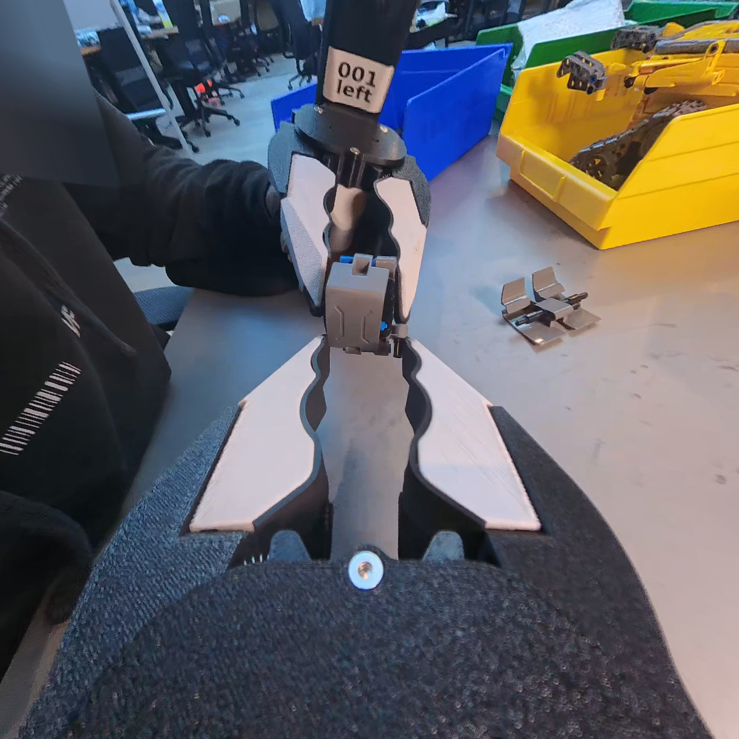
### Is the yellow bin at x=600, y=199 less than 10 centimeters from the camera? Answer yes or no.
no

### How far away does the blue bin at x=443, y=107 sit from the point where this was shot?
about 36.6 centimeters

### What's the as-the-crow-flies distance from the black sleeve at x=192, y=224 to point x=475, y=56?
about 48.3 centimeters

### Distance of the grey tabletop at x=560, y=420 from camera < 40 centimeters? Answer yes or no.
yes

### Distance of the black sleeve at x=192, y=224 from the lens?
about 30.6 centimeters

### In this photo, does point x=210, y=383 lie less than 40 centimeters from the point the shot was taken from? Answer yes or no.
yes

